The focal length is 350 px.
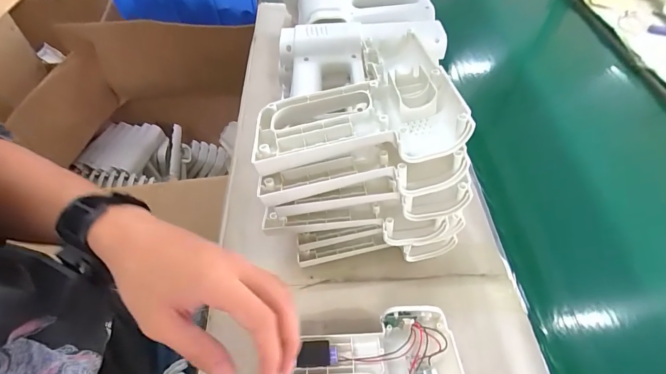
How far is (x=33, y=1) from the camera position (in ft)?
4.425

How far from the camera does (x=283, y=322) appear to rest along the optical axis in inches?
9.61

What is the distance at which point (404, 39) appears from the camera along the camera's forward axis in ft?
1.329

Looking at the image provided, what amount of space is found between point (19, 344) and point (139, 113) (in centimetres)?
109.3

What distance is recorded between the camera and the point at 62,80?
1.058 meters

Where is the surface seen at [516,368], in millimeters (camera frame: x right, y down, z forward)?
(178, 176, 343)

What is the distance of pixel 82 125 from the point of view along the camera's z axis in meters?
1.120

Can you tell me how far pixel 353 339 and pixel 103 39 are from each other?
1.144 m

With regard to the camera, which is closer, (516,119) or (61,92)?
(61,92)

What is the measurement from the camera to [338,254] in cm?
39.8

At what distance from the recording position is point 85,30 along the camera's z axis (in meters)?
1.010

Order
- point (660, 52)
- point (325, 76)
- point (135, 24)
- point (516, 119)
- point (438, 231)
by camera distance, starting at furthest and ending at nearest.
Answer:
point (516, 119), point (135, 24), point (660, 52), point (325, 76), point (438, 231)

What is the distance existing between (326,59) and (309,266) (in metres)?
0.248

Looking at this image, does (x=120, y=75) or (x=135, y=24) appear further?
(x=120, y=75)

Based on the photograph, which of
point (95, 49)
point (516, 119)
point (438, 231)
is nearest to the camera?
point (438, 231)

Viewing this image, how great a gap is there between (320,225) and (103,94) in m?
1.099

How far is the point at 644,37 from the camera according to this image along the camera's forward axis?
72.6 cm

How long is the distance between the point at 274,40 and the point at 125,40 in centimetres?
63.6

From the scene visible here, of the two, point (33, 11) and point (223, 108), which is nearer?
point (223, 108)

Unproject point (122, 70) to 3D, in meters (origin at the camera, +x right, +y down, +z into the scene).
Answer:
(-0.659, -0.364, 1.106)

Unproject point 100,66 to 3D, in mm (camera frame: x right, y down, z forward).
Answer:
(-717, -371, 1091)

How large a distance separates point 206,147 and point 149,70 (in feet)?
1.060

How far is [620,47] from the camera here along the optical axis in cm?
72.9
